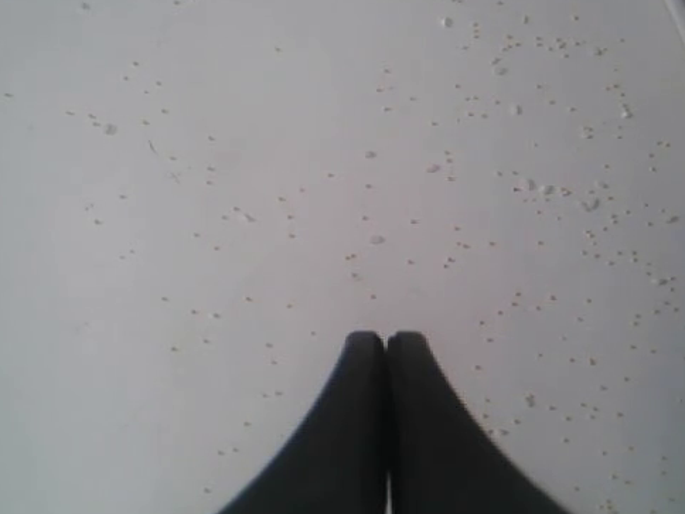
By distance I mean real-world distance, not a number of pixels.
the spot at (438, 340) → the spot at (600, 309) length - 0.073 m
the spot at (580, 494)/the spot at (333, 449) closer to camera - the spot at (333, 449)
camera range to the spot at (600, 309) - 0.305 m
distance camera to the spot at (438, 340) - 0.303 m
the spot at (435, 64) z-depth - 0.302 m
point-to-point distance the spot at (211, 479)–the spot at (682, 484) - 0.201 m
